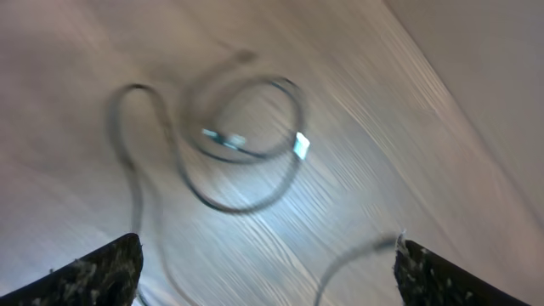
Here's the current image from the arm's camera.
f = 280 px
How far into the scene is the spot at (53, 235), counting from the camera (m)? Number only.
0.345

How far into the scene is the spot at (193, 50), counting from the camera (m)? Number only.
0.385

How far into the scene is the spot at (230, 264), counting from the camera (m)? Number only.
0.390

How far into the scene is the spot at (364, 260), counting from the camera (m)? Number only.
0.434

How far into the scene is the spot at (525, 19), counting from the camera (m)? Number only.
0.388

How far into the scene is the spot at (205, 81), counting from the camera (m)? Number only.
0.387

